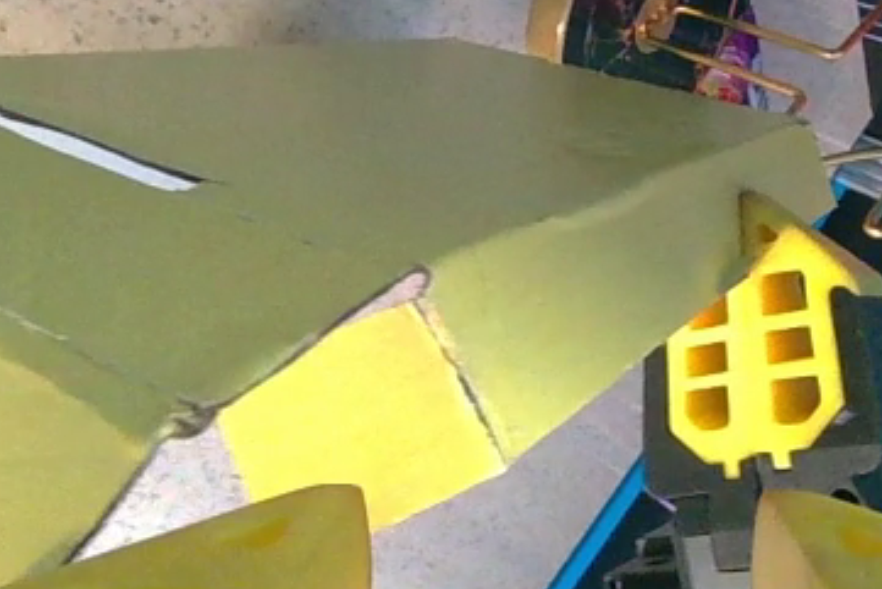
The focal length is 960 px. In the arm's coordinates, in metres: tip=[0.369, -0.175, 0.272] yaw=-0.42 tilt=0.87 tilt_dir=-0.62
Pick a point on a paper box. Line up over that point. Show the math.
Paper box: pixel (6, 311)
Spot straight below the gripper: (256, 306)
Offset right in the picture ~ -0.023 m
Offset up in the picture ~ 0.004 m
Picture right, in the arm's axes = (cos(yaw), sin(yaw)) = (cos(-0.42), sin(-0.42)) = (0.913, -0.408)
Picture up, in the arm's axes = (-sin(yaw), cos(yaw)) = (0.408, 0.913)
Move = offset right * picture right + offset up * picture up = -0.023 * (0.913, -0.408) + 0.004 * (0.408, 0.913) = (-0.019, 0.013) m
New position = tip + move = (0.369, -0.175) + (-0.019, 0.013) = (0.350, -0.162) m
Length of the move = sqrt((-0.019)**2 + 0.013**2) = 0.023 m
Lined up to begin with (within 0.02 m)? 0.023 >= 0.02, so no
